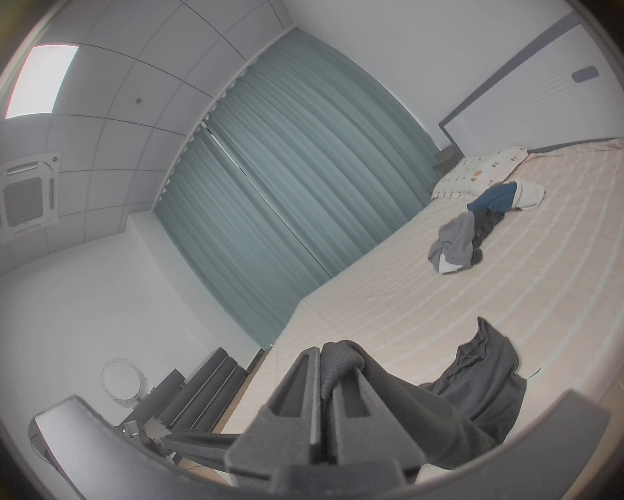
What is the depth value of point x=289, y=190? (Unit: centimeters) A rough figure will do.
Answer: 180
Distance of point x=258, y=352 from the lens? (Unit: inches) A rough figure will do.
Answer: 95
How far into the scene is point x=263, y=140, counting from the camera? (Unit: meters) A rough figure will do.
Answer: 1.72
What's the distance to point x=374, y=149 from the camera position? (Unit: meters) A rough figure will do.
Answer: 1.52
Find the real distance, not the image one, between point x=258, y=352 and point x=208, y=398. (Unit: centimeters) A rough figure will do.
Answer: 103
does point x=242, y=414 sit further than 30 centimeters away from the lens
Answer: yes
